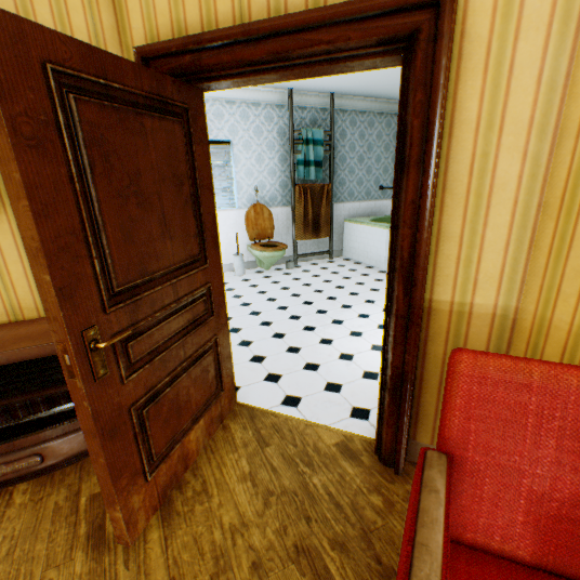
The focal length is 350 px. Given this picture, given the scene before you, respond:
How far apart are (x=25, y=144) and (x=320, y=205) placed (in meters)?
6.32

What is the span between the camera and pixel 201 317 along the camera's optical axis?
7.56 feet

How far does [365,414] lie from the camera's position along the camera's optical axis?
2645mm

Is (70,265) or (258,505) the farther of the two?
(258,505)

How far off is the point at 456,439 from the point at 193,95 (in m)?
2.20

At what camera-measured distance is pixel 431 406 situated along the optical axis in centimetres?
202

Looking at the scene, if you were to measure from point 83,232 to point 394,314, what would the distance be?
4.88 feet

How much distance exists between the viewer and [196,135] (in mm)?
2146

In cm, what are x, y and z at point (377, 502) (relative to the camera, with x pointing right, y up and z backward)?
(51, -123, -190)

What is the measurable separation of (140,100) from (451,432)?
1.95 meters

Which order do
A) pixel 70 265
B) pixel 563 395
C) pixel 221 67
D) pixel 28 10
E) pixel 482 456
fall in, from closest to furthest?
pixel 563 395 < pixel 482 456 < pixel 70 265 < pixel 221 67 < pixel 28 10

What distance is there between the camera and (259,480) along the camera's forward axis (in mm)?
2097

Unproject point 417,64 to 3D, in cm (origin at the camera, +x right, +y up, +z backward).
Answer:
(54, 94, -149)

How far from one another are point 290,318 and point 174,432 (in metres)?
2.67

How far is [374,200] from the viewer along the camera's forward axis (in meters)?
8.05

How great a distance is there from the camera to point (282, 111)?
6.67m

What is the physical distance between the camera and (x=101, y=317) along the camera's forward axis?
1532 mm

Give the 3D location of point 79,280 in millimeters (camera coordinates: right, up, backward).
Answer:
(-833, 30, -1427)

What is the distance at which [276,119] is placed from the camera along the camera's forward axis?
6.65 m

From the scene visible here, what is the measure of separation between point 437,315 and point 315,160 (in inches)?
227

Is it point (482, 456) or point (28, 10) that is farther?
point (28, 10)

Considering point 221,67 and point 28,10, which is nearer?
point 221,67

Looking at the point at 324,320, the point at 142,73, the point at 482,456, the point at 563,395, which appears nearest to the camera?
the point at 563,395
